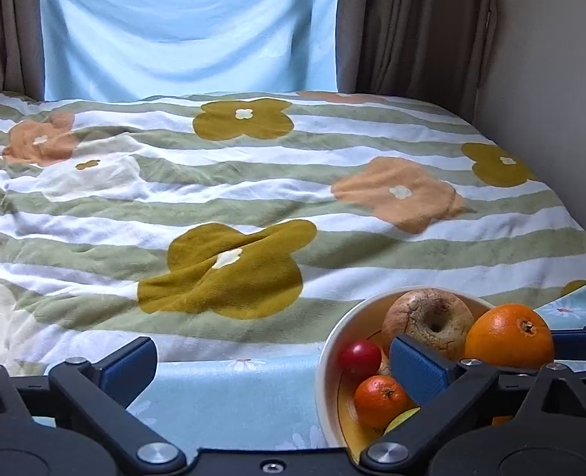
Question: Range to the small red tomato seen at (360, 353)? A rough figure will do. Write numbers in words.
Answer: Twenty-seven centimetres

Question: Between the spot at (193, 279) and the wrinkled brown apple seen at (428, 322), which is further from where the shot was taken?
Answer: The spot at (193, 279)

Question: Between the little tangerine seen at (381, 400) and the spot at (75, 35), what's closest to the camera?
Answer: The little tangerine seen at (381, 400)

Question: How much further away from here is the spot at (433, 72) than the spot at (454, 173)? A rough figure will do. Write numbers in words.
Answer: Forty-one centimetres

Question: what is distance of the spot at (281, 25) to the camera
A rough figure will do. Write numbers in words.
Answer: One hundred twenty-nine centimetres

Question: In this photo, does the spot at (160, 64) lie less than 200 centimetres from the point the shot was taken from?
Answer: Yes

